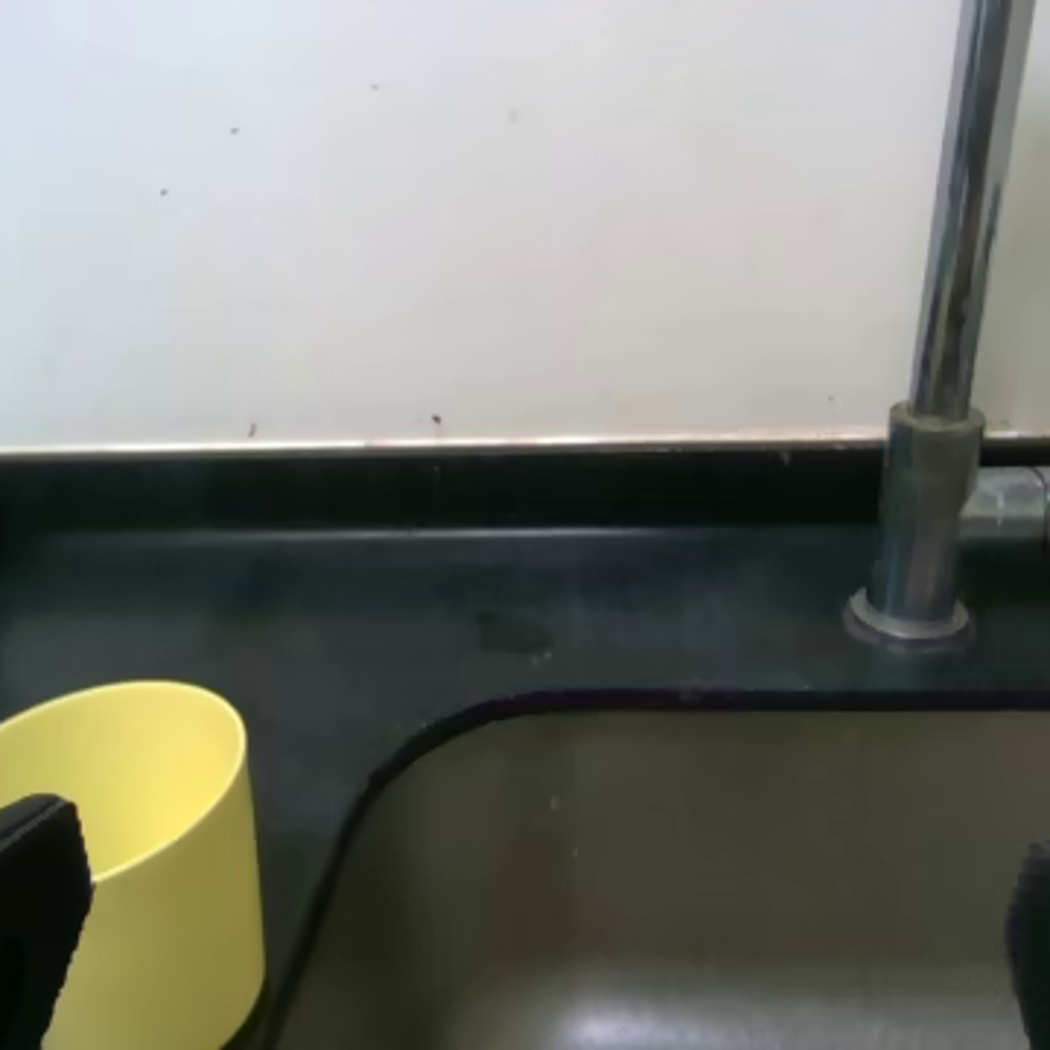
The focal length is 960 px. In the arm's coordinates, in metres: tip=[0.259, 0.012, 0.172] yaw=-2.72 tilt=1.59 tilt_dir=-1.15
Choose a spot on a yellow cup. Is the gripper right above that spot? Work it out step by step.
Yellow cup: at (129, 803)
Spot straight below the gripper: below the image
Offset right in the image ≈ -0.133 m
Offset up in the image ≈ 0.136 m
Image right, in the arm's axes = (cos(yaw), sin(yaw)) = (cos(-2.72), sin(-2.72)) = (-0.912, -0.409)
Image up, in the arm's axes = (-sin(yaw), cos(yaw)) = (0.409, -0.912)
Move = offset right · image right + offset up · image up = -0.133 · (-0.912, -0.409) + 0.136 · (0.409, -0.912) = (0.177, -0.070) m
New position = tip + move = (0.259, 0.012) + (0.177, -0.070) = (0.436, -0.058) m
Distance to move = √(0.177² + (-0.070)²) = 0.190 m
Lined up (within 0.02 m)? 0.190 ≥ 0.02, so no
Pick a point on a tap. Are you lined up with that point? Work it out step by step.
Tap: at (946, 351)
Spot straight below the gripper: below the image
Offset right in the image ≈ 0.150 m
Offset up in the image ≈ 0.302 m
Image right, in the arm's axes = (cos(yaw), sin(yaw)) = (cos(-2.72), sin(-2.72)) = (-0.912, -0.409)
Image up, in the arm's axes = (-sin(yaw), cos(yaw)) = (0.409, -0.912)
Move = offset right · image right + offset up · image up = 0.150 · (-0.912, -0.409) + 0.302 · (0.409, -0.912) = (-0.013, -0.337) m
New position = tip + move = (0.259, 0.012) + (-0.013, -0.337) = (0.246, -0.325) m
Distance to move = √((-0.013)² + (-0.337)²) = 0.337 m
Lined up (within 0.02 m)? 0.337 ≥ 0.02, so no
